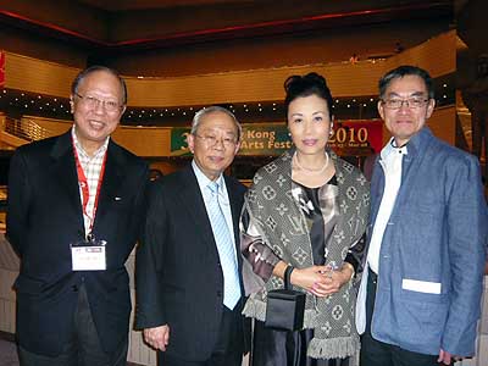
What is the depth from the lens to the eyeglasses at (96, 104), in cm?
143.0
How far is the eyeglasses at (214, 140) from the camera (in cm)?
157.0
